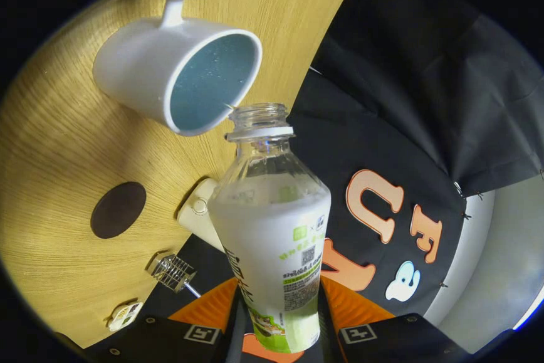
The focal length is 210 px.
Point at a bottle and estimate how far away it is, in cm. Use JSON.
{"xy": [270, 198], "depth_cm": 7.7}
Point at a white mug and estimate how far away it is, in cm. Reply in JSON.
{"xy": [175, 63], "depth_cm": 4.4}
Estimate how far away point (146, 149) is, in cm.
18.4
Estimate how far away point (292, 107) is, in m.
0.756
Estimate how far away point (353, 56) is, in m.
0.656
